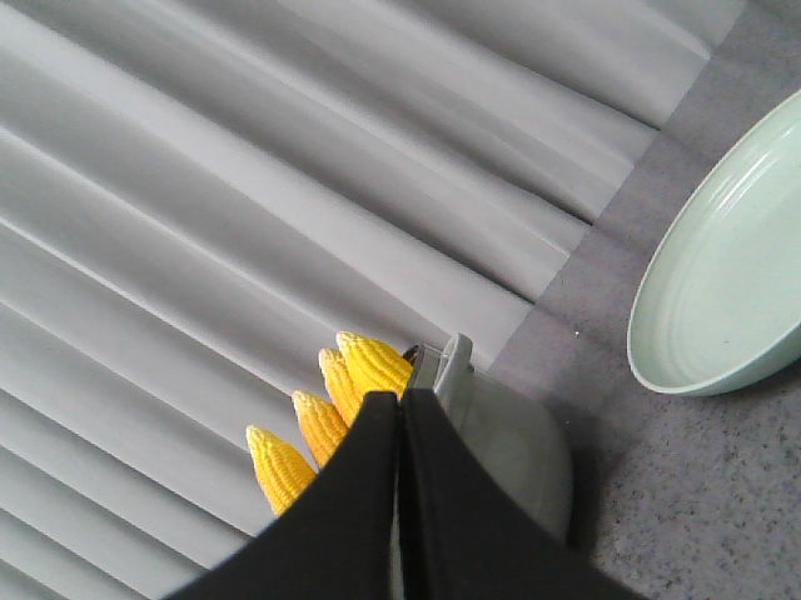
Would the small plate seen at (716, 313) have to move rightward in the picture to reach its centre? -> no
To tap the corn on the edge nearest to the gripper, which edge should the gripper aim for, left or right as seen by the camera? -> right
